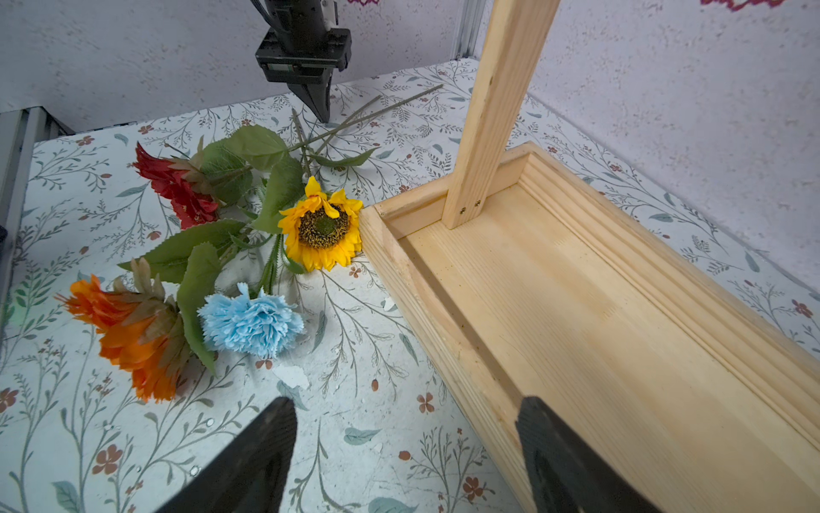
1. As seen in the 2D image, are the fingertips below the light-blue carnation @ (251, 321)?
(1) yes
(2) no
1
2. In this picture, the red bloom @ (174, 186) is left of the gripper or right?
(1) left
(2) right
1
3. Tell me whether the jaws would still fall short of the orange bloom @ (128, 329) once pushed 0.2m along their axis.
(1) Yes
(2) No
2
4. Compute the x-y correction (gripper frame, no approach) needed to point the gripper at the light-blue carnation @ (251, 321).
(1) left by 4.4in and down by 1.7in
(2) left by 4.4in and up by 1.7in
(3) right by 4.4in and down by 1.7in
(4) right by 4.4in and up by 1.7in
1
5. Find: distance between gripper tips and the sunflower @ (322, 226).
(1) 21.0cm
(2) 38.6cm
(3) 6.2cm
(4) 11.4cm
1
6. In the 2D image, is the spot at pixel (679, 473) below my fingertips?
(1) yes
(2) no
1
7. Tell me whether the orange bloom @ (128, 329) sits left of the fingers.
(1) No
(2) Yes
2
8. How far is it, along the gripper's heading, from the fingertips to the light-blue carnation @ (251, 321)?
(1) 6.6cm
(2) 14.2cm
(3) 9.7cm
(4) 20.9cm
3
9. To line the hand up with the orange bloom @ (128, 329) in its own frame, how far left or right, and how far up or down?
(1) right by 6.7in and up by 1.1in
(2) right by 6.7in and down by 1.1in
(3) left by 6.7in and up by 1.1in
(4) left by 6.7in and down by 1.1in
4
